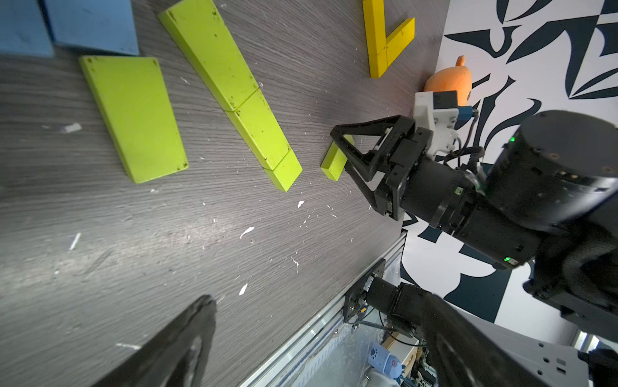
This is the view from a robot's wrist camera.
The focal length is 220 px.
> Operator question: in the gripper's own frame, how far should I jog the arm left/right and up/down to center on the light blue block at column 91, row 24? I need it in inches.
left by 4 inches / up by 4 inches
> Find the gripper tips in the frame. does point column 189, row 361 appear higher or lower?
lower
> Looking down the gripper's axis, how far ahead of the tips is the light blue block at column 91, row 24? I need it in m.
0.06 meters
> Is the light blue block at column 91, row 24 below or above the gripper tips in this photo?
above
